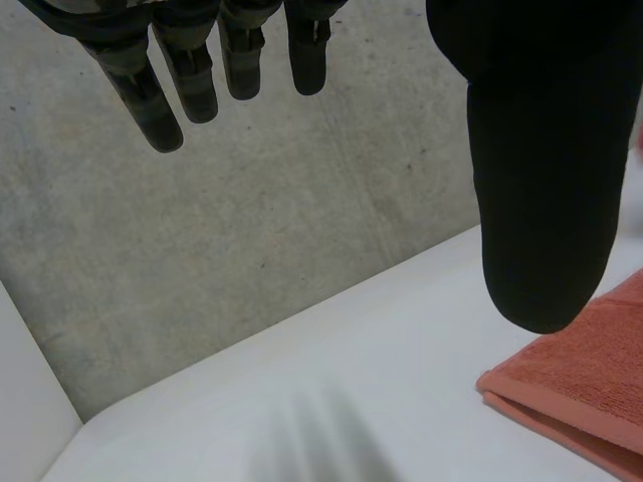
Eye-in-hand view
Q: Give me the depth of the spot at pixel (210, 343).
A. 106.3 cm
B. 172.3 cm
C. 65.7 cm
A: C. 65.7 cm
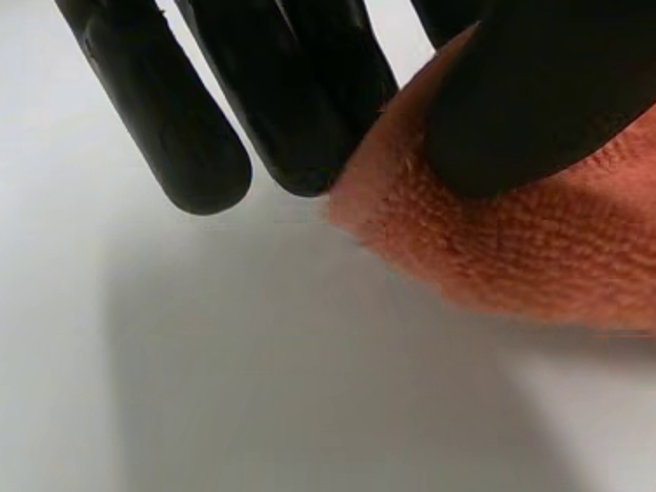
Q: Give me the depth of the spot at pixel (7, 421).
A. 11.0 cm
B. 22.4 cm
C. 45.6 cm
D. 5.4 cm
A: B. 22.4 cm
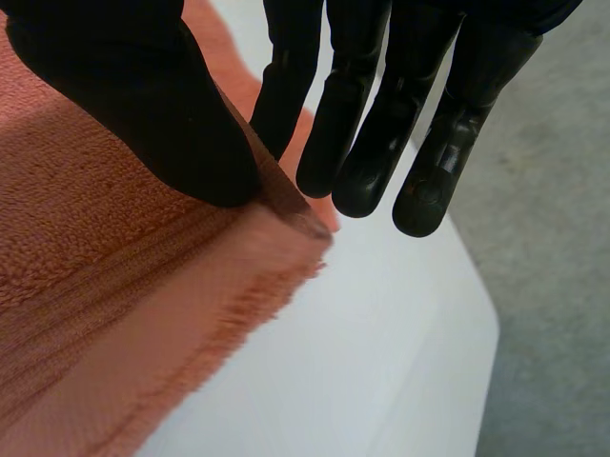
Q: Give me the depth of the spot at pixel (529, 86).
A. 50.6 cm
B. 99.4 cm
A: A. 50.6 cm
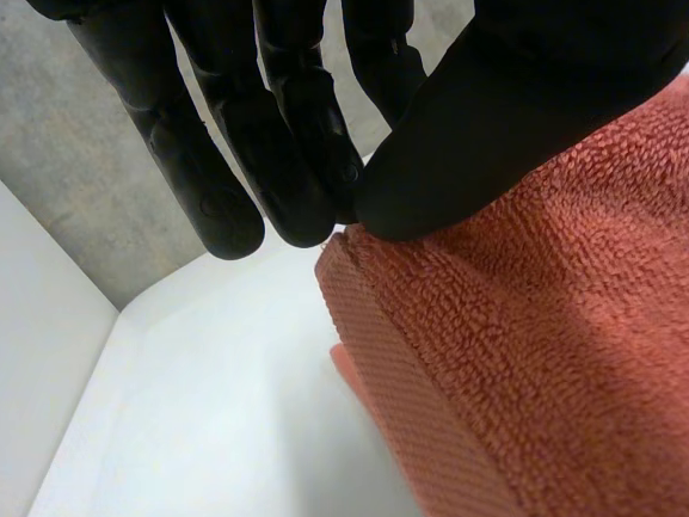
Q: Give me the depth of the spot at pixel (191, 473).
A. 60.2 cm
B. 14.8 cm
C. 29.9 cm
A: C. 29.9 cm
